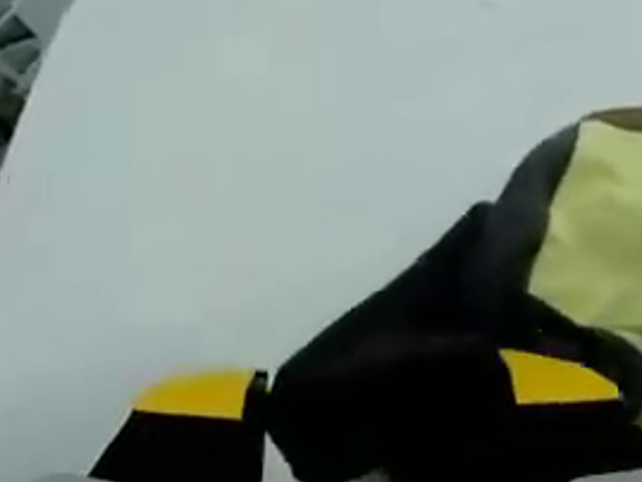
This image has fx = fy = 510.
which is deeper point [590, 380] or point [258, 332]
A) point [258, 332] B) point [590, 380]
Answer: A)
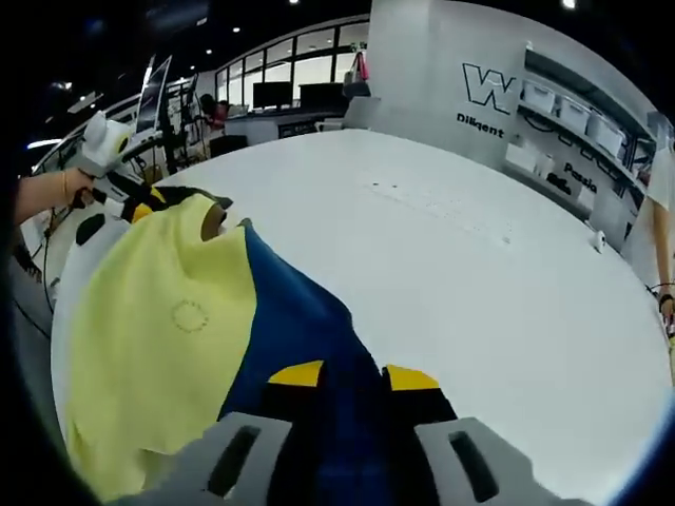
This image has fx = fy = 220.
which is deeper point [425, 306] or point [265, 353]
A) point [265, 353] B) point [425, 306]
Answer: B)
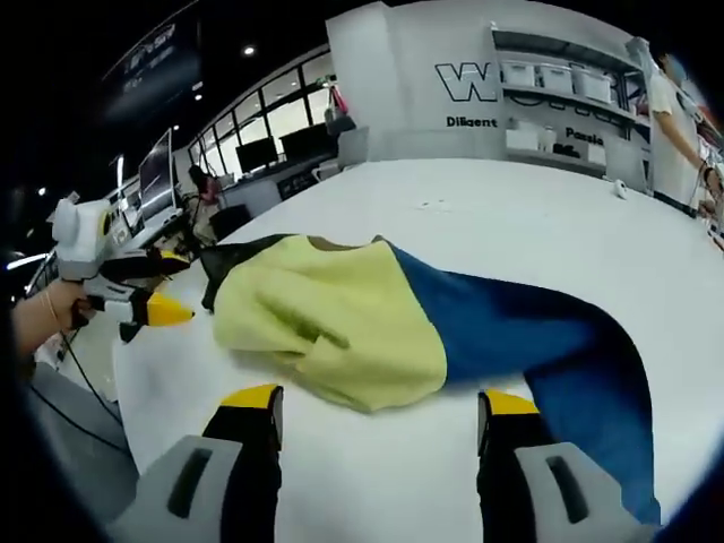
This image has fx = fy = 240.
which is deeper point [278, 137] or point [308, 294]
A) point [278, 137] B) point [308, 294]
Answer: A)
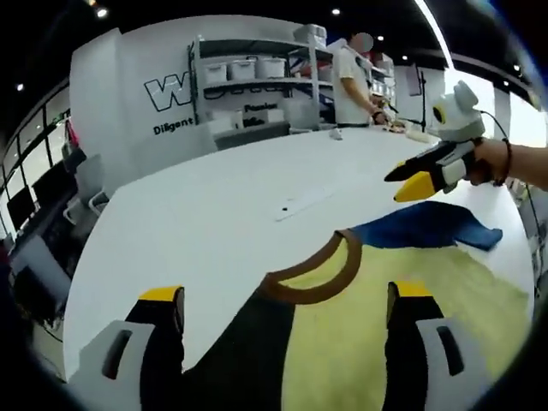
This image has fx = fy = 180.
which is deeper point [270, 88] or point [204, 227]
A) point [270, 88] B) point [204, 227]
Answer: A)
